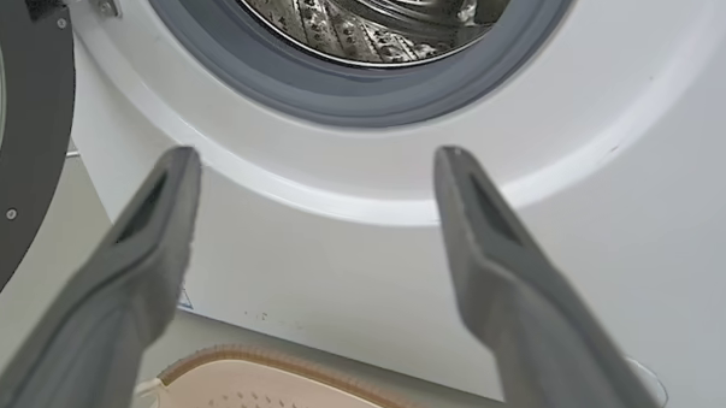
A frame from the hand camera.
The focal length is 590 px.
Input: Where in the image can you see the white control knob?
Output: I can't answer that: there isn't a white control knob in the photo.
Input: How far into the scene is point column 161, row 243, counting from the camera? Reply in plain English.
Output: It's roughly 90 mm from the lens.
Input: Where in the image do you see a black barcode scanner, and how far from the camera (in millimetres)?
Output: I'd need a view that shows the black barcode scanner, and this one doesn't.
